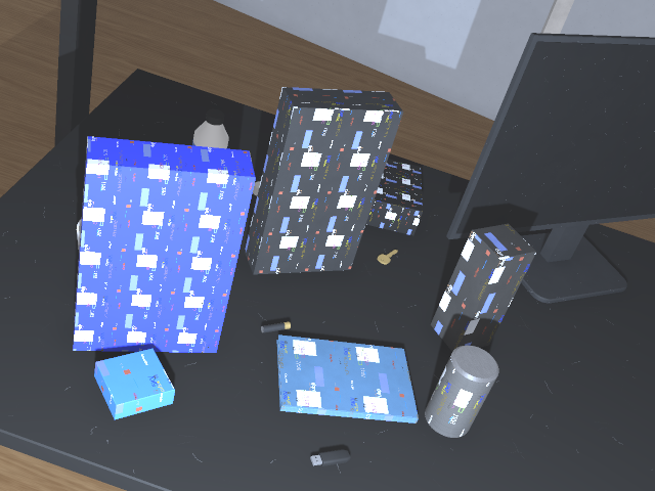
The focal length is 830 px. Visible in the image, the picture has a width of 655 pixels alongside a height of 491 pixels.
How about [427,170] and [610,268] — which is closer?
[610,268]

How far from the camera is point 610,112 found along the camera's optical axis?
1293 mm

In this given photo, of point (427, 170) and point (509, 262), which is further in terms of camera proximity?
point (427, 170)

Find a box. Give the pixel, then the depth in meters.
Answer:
[320, 178], 1.227 meters

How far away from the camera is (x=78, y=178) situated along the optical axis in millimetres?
1397

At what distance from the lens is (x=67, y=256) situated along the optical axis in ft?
4.082

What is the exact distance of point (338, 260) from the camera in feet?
4.442

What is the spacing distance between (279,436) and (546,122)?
0.606 m

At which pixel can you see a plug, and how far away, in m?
(331, 457), 1.059 m

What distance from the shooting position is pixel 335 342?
1.222 meters

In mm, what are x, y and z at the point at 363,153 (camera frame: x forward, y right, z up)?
(1223, 53, 135)

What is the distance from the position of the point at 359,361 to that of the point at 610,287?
1.839 ft

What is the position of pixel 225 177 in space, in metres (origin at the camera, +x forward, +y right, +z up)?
(0.973, -0.119, 0.080)

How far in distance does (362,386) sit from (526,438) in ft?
0.805

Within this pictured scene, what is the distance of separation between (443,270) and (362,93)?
1.255ft

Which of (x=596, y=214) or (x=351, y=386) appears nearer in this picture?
(x=351, y=386)

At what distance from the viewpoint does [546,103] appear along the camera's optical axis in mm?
1219

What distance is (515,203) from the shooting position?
1345 mm

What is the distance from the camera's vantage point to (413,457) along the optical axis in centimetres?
110.4
